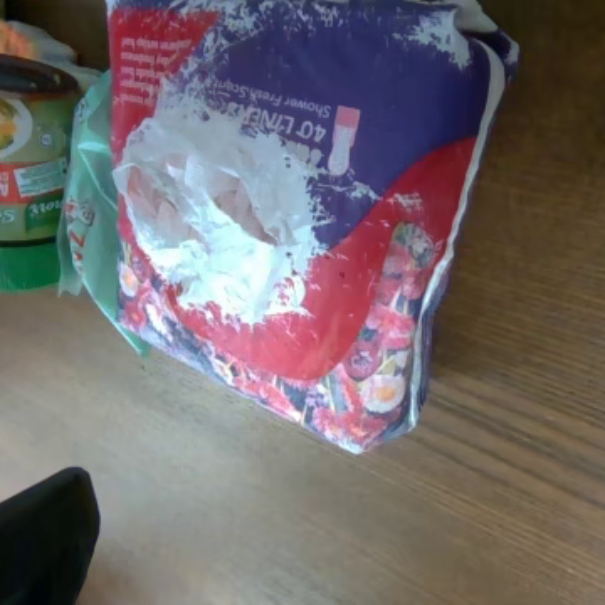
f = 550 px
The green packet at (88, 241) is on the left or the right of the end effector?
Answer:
left
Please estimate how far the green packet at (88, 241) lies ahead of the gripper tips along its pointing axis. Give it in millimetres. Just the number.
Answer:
132
